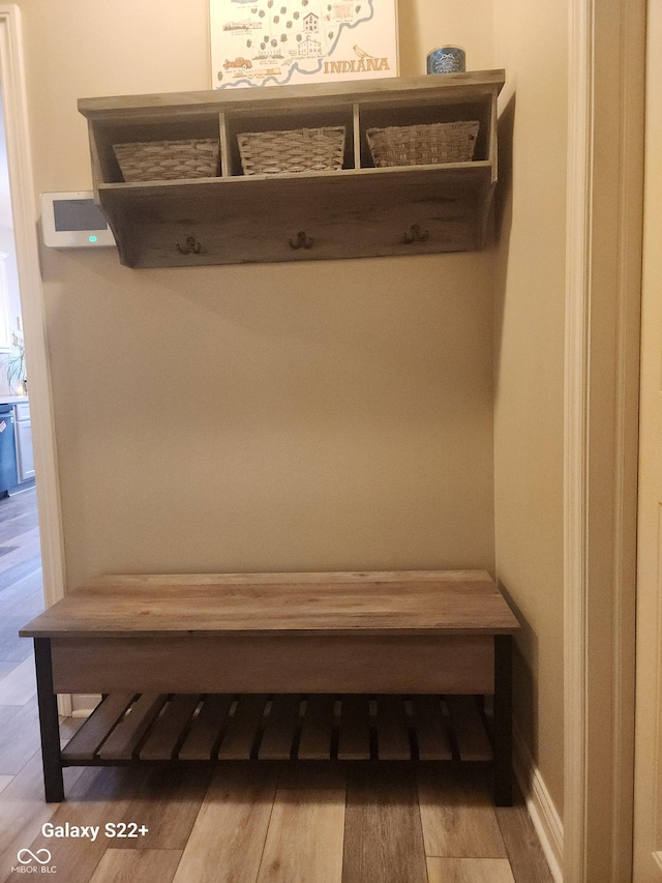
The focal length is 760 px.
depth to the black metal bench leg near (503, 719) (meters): 1.98
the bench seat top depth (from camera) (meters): 2.12
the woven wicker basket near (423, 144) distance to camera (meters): 2.06
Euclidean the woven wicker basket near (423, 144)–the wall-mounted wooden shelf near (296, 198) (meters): 0.41
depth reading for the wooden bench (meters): 2.02
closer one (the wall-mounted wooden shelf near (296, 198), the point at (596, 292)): point at (596, 292)
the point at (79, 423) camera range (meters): 2.43
